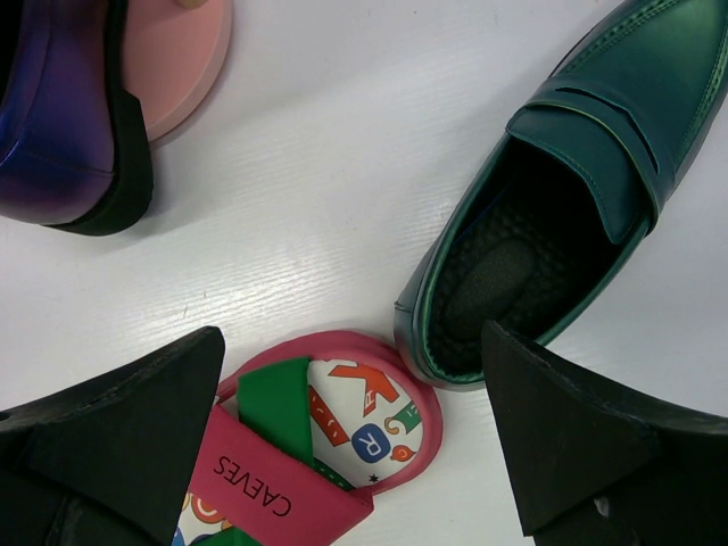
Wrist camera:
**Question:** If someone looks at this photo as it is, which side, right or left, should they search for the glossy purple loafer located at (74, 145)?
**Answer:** Left

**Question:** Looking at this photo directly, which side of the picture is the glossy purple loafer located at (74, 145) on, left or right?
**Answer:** Left

